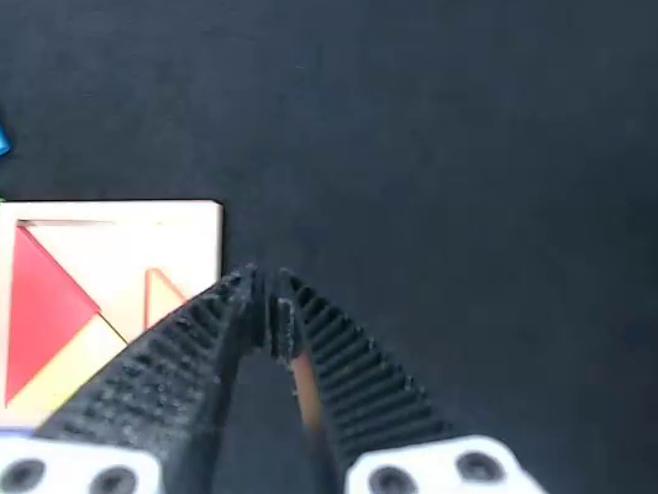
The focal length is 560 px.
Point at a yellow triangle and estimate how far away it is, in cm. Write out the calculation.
Location: (91, 348)
Opposite edges: (22, 419), (111, 329)
Apparent span = √((111 - 22)² + (419 - 329)²) = 127 px
True span ≈ 6.7 cm
Distance = focal length · true span / apparent span = 560 · 6.7 / 127 = 29.5 cm
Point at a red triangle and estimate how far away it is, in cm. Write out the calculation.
Location: (51, 308)
Opposite edges: (11, 314), (89, 318)
Apparent span = √((89 - 11)² + (318 - 314)²) = 78 px
True span ≈ 4.4 cm
Distance = focal length · true span / apparent span = 560 · 4.4 / 78 = 31.6 cm
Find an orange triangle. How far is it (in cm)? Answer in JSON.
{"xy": [163, 298], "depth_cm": 30.2}
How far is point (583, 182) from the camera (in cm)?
28.8
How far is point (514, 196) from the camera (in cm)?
29.1
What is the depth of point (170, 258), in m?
0.30
